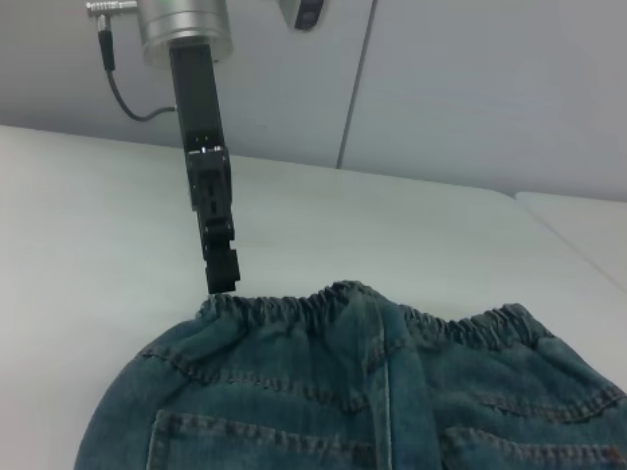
### In terms of depth, which comes first from the camera: point x=422, y=20 or point x=3, y=353?
A. point x=422, y=20
B. point x=3, y=353
B

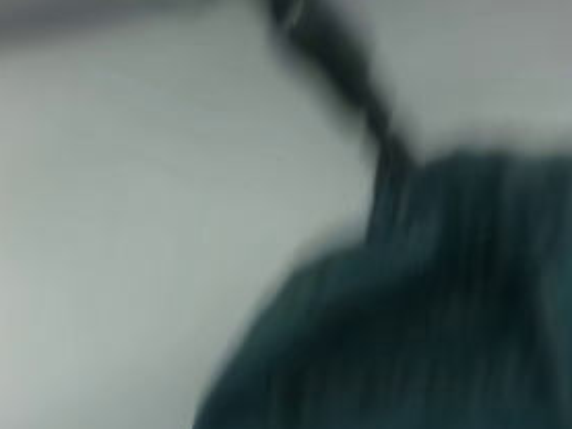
### In terms of depth, which comes first from the camera: point x=42, y=380 or point x=102, y=34?
A. point x=42, y=380
B. point x=102, y=34
A

